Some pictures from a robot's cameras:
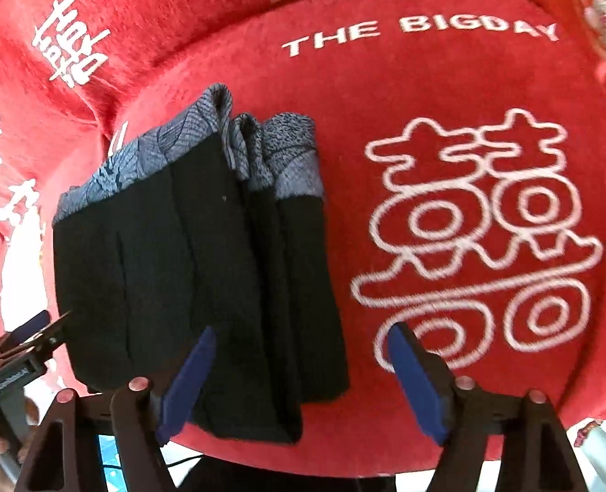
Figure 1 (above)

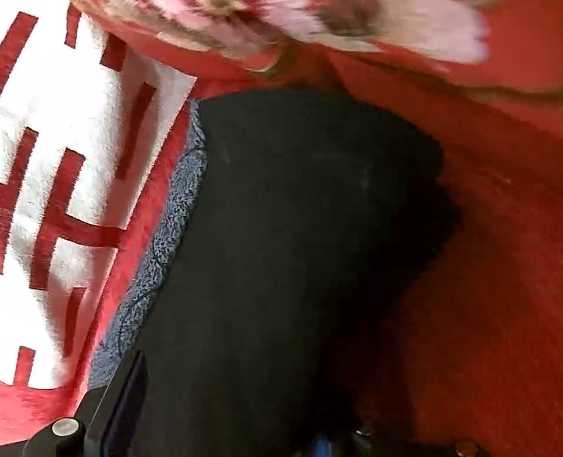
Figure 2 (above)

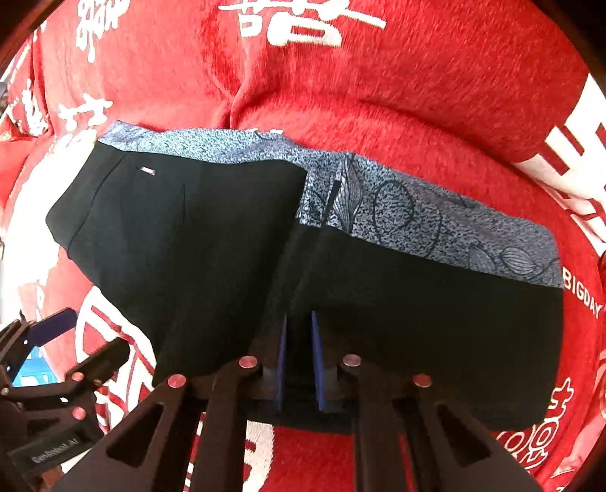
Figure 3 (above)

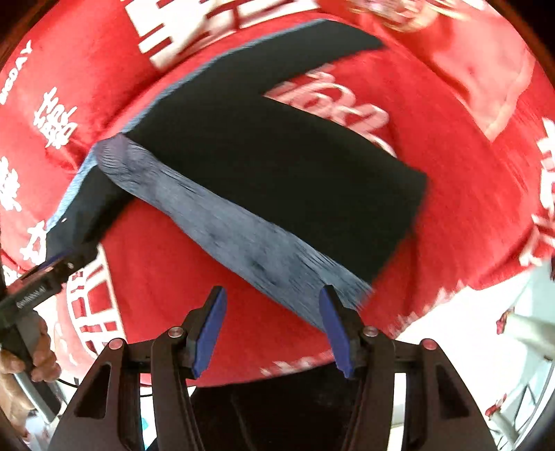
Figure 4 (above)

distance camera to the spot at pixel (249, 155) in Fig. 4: 170 millimetres.
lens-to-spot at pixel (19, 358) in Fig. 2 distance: 246 millimetres.
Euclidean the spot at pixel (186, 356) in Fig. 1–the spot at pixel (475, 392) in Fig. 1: 94 millimetres.
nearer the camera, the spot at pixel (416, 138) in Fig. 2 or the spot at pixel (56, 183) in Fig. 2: The spot at pixel (416, 138) in Fig. 2.
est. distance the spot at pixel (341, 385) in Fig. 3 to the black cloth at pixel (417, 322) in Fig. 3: 88 millimetres.
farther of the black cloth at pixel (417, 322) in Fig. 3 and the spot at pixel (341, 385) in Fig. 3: The black cloth at pixel (417, 322) in Fig. 3.
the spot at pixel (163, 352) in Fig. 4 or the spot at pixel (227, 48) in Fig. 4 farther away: The spot at pixel (227, 48) in Fig. 4.
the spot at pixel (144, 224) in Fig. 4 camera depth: 211 millimetres.
